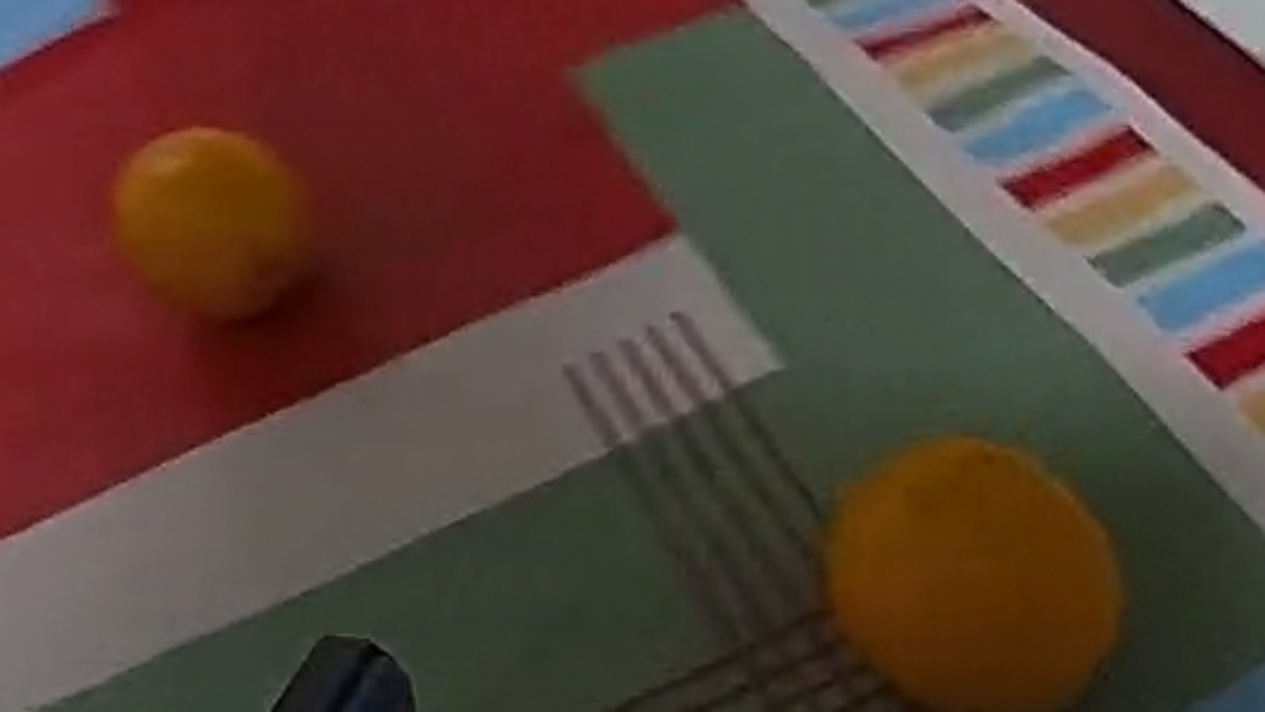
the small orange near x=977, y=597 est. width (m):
0.036
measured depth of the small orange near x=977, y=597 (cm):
15.7
